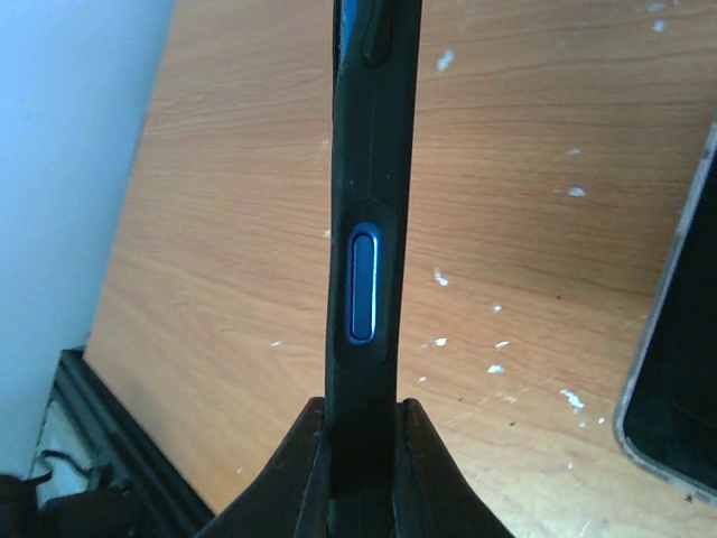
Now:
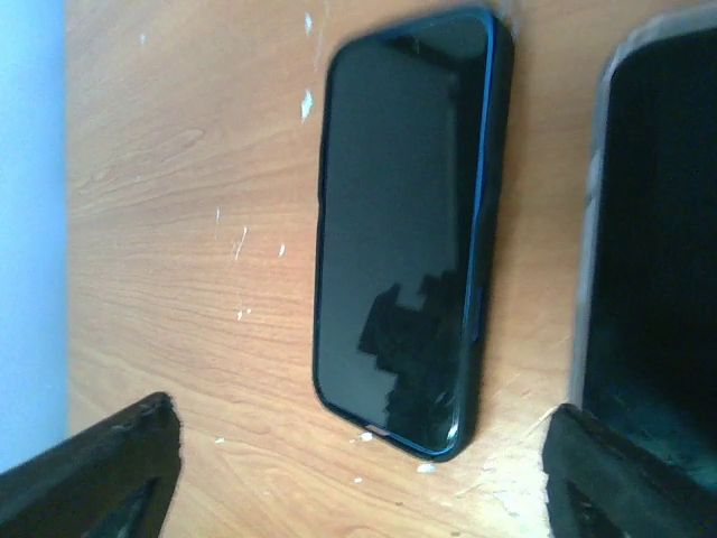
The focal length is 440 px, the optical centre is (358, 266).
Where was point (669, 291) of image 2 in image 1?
out of view
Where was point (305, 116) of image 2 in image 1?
[442, 69]
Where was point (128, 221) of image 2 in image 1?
[217, 142]
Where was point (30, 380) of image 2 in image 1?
[62, 278]
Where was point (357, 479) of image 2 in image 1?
[422, 378]
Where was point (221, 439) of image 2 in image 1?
[277, 342]
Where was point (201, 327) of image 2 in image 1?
[279, 242]
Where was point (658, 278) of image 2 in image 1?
out of view
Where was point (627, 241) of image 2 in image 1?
out of view
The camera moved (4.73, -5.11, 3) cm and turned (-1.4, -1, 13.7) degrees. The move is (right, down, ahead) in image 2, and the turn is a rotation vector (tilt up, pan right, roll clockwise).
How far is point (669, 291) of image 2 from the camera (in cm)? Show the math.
Match in image 1: out of view, so can't triangulate
Depth ≈ 10.4 cm
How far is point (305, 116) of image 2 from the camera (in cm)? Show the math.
Match in image 1: (442, 69)
Lens distortion: small
Corrected for the turn = (442, 69) rotated by (1.4, 1, -13.7) degrees = (400, 40)
Shift in x = 400 - 305 = 95 px
Pixels from centre = 400 - 358 = 42 px
Depth = (focal length × move right - pixels from centre × move ahead) / shift = (440 × 4.73 - 42 × 3) / 95 = (2081.2 - 126) / 95 = 1955.2 / 95 = 20.6 cm
